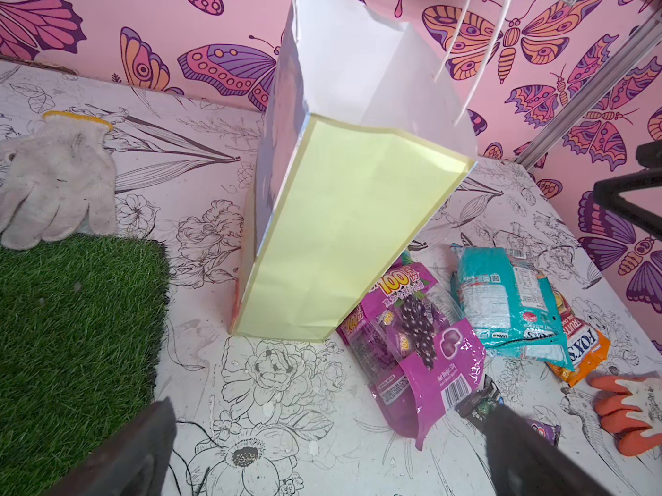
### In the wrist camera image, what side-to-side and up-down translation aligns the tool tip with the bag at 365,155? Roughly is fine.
The move is 0.02 m to the right and 0.05 m up.

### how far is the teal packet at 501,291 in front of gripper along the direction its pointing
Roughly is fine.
Something like 0.31 m.

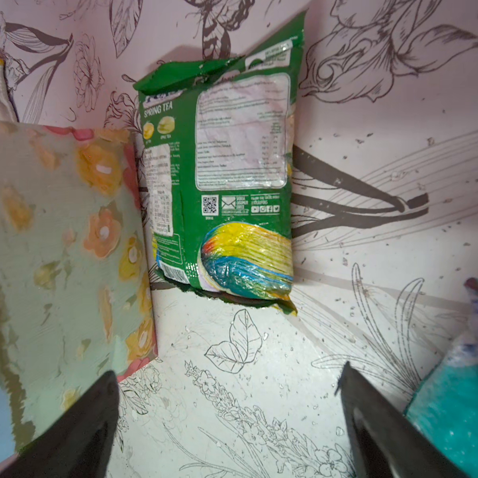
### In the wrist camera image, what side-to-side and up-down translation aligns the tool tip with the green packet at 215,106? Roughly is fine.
The move is 0.01 m to the left and 0.08 m up.

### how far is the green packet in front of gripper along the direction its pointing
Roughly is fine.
Something like 0.11 m.

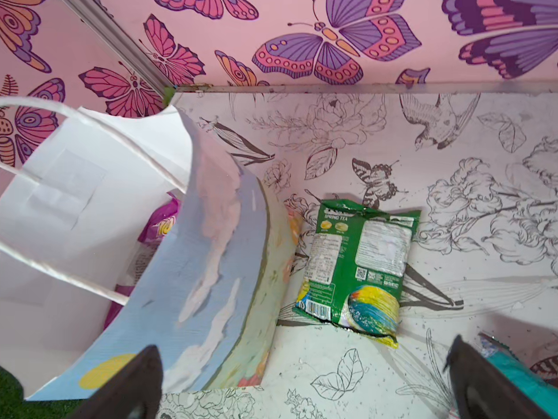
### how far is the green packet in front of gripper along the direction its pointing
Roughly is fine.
Something like 0.20 m.

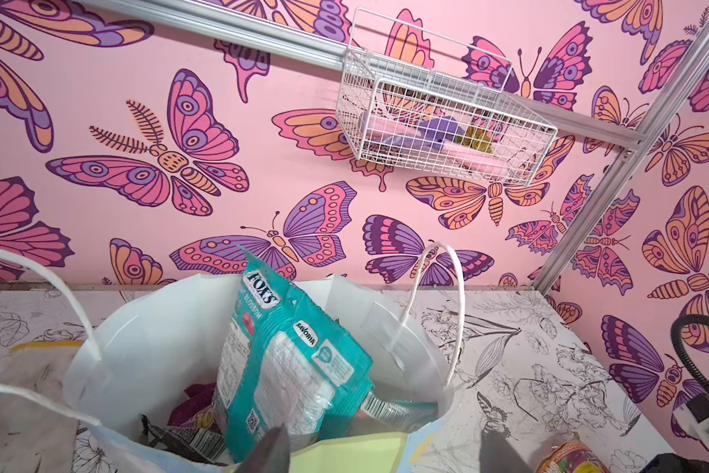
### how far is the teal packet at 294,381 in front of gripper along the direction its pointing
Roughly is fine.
Something like 0.09 m.

